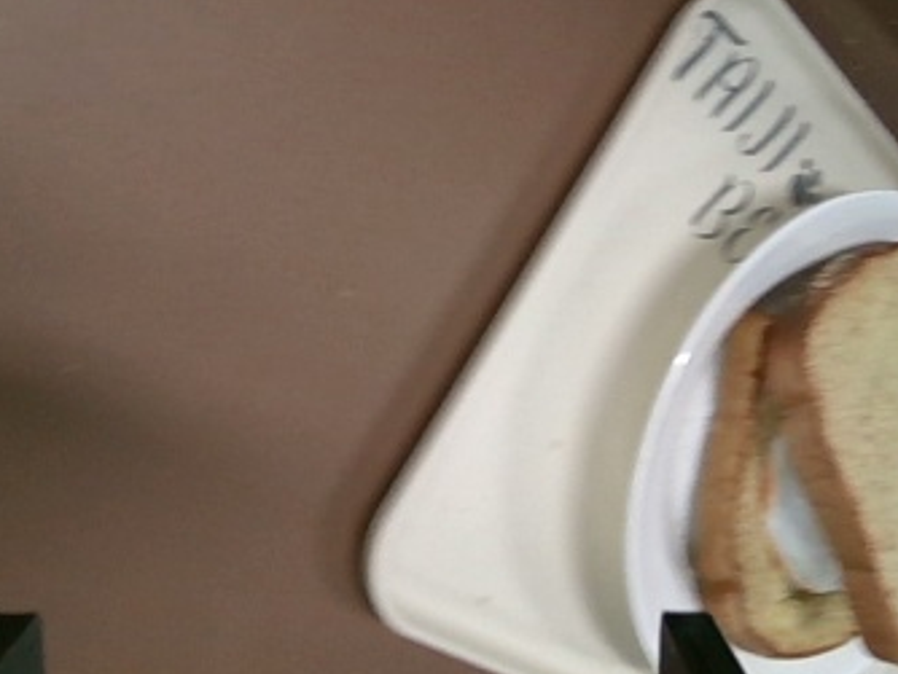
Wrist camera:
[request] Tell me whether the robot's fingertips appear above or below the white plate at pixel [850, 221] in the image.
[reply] The robot's fingertips appear below the white plate at pixel [850, 221] in the image.
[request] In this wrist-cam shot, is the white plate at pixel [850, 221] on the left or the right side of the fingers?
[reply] I'm going with right.
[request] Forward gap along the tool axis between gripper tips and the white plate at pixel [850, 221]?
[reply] Estimated 9.5 inches.
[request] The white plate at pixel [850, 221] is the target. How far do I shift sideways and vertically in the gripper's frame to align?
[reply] Move the gripper 6.9 inches to the right and 1.9 inches up.
